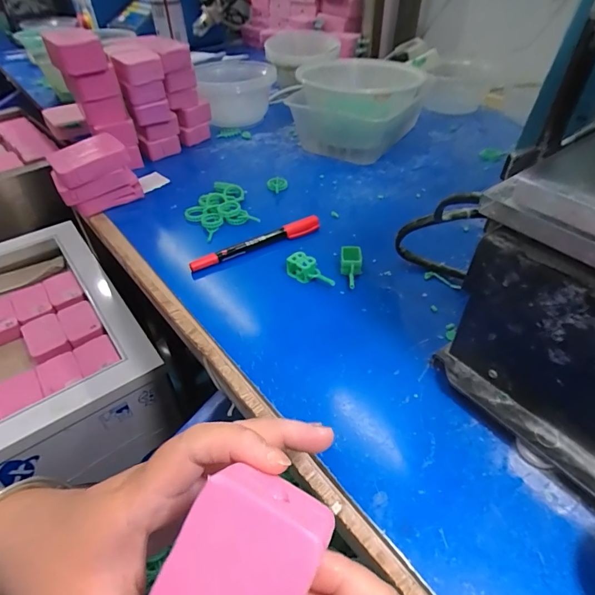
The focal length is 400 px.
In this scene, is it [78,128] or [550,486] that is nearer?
[550,486]

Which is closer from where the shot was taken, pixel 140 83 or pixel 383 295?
pixel 383 295

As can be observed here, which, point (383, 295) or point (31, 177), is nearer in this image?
point (383, 295)

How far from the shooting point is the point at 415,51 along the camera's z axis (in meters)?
0.738

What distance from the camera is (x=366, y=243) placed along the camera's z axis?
1.286 ft

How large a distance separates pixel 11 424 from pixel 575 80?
537 millimetres

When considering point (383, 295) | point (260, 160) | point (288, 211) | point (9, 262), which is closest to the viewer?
point (383, 295)

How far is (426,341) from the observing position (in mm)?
302

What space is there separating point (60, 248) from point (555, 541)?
73.6cm

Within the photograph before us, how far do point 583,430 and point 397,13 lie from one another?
0.872m

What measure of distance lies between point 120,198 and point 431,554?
1.426 ft

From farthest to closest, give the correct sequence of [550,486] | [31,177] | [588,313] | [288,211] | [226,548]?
[31,177] > [288,211] > [550,486] > [588,313] > [226,548]

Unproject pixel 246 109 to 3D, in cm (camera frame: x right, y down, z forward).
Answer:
(-7.7, -28.2, 59.9)

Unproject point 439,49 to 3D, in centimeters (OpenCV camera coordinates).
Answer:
(28.3, -49.5, 79.4)

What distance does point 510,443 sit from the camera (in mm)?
241

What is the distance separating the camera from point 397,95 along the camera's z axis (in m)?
0.479

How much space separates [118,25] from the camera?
0.949m

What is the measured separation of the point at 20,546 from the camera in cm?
17.6

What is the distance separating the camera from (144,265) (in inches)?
14.74

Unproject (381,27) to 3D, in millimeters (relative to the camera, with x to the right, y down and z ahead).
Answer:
(171, -547, 806)

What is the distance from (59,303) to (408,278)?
50.3cm

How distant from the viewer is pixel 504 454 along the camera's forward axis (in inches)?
9.31

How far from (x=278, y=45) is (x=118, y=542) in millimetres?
838
